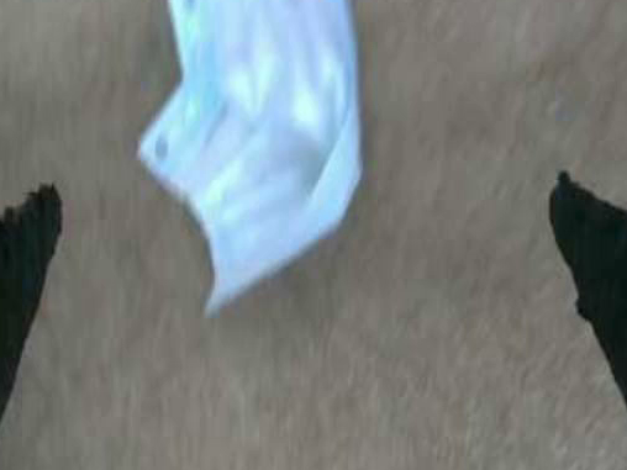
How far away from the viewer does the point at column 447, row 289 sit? 28.4 centimeters
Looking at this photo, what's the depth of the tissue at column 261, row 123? 28.1 centimeters
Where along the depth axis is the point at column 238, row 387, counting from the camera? 28.8 centimeters
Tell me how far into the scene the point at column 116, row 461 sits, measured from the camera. 28.9 centimeters
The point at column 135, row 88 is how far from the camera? 29.9 centimeters
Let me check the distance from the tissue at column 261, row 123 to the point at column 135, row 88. 7.1 centimeters
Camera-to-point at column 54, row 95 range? 30.2 centimeters
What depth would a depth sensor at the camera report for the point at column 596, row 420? 27.6 centimeters
